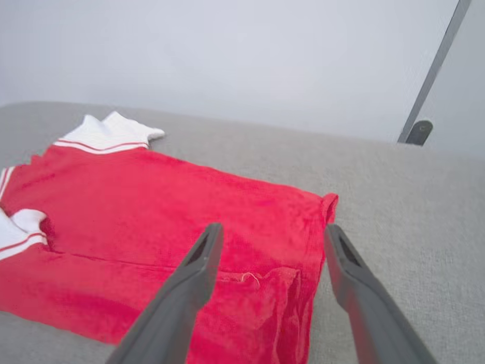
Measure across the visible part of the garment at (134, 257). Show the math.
Physical size ≈ 22.4 cm
Edge pixels: (110, 343), (165, 155)
Size in the image = sqrt((165 - 110)^2 + (343 - 155)^2) = 196 px
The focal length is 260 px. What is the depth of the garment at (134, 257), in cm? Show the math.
Distance = focal length * physical size / size in the image = 260 * 22.4 / 196 = 29.7 cm
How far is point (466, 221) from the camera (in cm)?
30.1
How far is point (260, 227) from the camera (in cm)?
28.2
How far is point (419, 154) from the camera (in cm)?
38.1
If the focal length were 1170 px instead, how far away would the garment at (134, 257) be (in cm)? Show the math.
Distance = focal length * physical size / size in the image = 1170 * 22.4 / 196 = 133.7 cm
